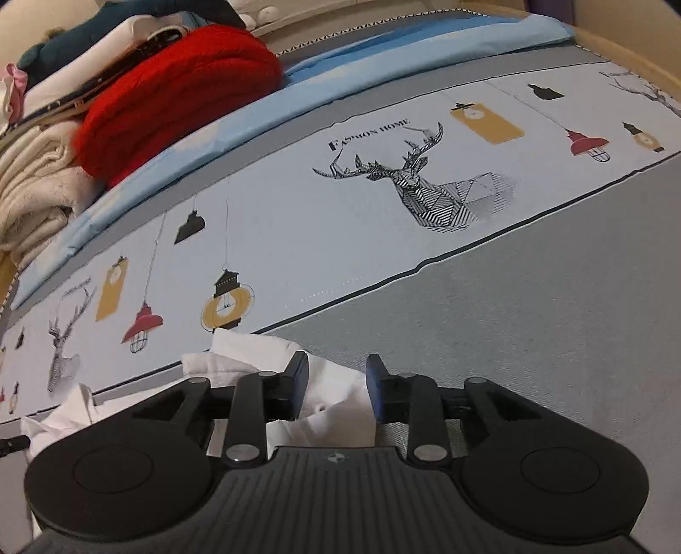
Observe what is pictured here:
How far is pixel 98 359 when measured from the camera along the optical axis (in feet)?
1.146

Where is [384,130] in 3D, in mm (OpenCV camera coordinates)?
(69, -227, 425)

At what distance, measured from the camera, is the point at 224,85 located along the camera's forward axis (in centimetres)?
61.6

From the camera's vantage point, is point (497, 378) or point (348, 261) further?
point (348, 261)

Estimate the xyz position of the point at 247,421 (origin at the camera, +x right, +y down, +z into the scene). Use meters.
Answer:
(-0.022, 0.032, 0.069)

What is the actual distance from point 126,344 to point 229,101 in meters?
0.617

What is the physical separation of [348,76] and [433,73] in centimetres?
17.4

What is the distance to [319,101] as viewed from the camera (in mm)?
542

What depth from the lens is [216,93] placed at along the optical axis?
628 millimetres

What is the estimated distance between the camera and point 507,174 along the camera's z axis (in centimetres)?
30.4

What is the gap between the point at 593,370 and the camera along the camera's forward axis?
169 millimetres

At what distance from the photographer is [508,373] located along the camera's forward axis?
0.641 feet

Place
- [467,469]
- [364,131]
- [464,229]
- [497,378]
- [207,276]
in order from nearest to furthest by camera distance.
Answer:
[467,469] < [497,378] < [464,229] < [207,276] < [364,131]

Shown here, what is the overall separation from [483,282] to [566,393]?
113 millimetres

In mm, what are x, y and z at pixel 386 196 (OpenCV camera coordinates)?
(54, -98, 338)

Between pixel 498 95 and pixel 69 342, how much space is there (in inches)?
33.02

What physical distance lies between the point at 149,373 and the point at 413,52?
2.480 feet

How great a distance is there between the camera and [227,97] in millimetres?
648

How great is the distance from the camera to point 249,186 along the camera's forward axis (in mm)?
451

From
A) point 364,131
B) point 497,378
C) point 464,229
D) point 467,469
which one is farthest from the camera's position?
point 364,131

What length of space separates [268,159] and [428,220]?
30.9 cm

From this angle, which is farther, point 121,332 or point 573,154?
point 121,332

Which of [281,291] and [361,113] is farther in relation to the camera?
[361,113]
